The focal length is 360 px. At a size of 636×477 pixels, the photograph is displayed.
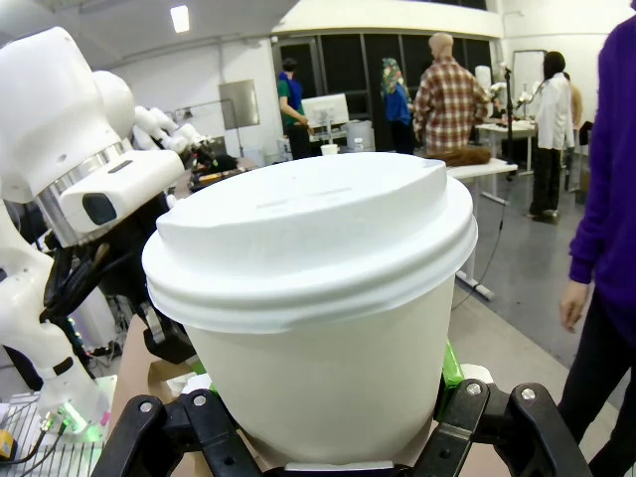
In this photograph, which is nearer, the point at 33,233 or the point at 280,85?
the point at 33,233

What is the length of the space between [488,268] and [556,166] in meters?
1.58

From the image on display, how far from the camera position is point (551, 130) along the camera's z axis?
9.614 feet

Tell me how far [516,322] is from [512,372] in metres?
0.47

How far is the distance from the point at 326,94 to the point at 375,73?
1.06m

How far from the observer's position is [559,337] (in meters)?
1.72

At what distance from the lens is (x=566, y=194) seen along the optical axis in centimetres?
383.4

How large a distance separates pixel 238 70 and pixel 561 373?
611.5 centimetres

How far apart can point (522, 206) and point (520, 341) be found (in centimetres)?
242.3

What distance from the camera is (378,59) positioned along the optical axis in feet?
20.35

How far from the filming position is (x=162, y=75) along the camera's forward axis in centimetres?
527.4

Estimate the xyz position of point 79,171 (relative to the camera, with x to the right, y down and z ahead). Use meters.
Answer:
(-0.168, -0.053, 0.213)

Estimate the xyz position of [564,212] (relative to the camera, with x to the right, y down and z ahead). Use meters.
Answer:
(2.708, -0.378, 3.325)

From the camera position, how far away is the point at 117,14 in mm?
2696

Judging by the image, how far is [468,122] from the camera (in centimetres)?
232.3

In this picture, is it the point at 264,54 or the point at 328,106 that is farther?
the point at 264,54

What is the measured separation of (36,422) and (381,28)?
716.1 centimetres

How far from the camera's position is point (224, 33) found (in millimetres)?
5098

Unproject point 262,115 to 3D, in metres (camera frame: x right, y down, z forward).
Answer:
(-0.958, -2.277, 5.999)

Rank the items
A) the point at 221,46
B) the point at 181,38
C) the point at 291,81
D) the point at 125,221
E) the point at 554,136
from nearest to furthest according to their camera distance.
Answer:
1. the point at 125,221
2. the point at 554,136
3. the point at 291,81
4. the point at 181,38
5. the point at 221,46

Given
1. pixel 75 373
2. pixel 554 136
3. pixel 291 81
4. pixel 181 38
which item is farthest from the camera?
pixel 181 38

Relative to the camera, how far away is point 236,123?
19.407ft

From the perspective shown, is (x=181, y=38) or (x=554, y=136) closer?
(x=554, y=136)
